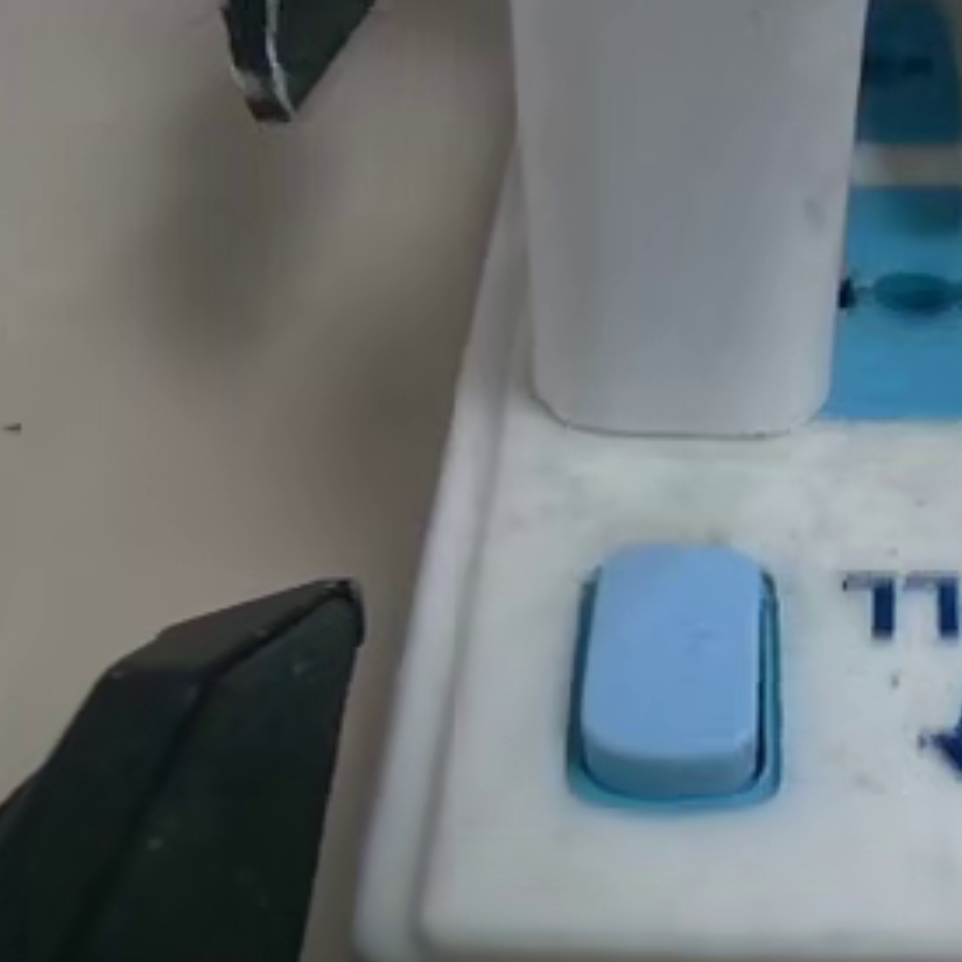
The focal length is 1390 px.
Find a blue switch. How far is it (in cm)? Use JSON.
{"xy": [673, 722], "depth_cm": 8.7}
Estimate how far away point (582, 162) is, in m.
0.097
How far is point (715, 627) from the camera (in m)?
0.093
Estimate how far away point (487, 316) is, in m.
0.122
